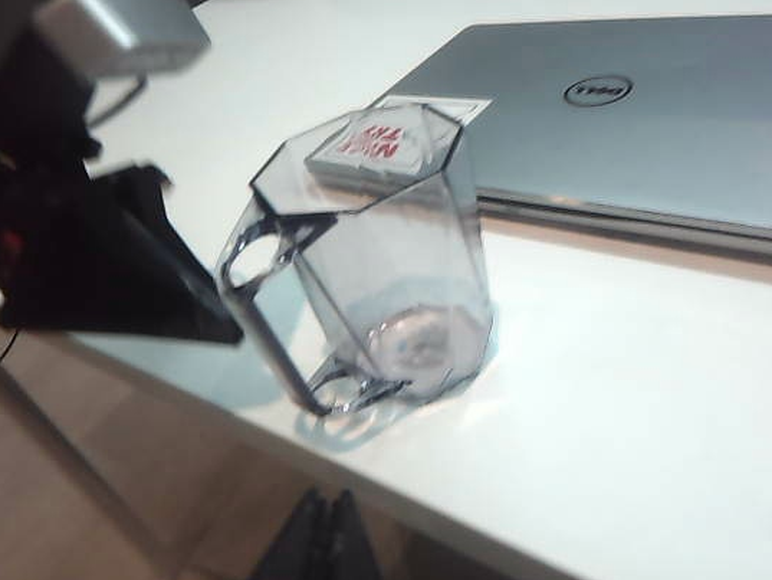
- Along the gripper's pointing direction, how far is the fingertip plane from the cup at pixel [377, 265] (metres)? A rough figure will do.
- Roughly 0.13m.
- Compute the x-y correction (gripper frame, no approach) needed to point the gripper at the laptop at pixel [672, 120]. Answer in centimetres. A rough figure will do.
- Right 15cm, down 4cm.
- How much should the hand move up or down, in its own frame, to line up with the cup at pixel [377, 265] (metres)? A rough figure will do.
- Down 0.04m.
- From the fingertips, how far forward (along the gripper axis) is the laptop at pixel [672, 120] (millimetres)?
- Roughly 282mm.
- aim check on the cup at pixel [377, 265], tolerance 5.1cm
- Yes.
